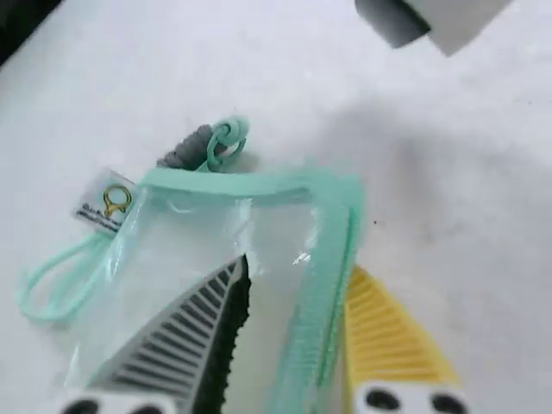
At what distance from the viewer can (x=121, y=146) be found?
0.24 metres

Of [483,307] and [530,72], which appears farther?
[530,72]

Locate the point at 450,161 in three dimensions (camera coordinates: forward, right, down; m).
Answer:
(0.172, 0.077, -0.020)

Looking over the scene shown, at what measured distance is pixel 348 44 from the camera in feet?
0.72

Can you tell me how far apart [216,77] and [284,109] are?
5.8cm

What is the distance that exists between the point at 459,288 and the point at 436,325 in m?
0.02

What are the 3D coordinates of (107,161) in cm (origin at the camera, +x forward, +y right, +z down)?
(24.2, -10.4, -2.8)

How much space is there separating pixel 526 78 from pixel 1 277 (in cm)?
29.6

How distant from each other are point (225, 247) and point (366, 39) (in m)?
0.14

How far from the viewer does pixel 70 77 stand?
295mm

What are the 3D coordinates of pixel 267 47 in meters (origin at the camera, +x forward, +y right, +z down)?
(0.241, -0.005, -0.099)

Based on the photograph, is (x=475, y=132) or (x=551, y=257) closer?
(x=551, y=257)

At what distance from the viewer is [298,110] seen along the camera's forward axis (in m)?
0.21

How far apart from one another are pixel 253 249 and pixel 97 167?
0.455ft

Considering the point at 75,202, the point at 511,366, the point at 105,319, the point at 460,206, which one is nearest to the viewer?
the point at 511,366

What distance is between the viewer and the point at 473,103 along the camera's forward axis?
181 mm

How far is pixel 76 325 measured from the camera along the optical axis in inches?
7.81

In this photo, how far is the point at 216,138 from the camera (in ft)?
0.66

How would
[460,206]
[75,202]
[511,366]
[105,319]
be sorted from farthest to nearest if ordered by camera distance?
[75,202] > [105,319] > [460,206] > [511,366]

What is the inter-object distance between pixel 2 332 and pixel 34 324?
0.02 meters

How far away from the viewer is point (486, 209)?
0.16 metres

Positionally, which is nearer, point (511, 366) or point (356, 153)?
point (511, 366)

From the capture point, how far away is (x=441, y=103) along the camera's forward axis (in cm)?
18.6
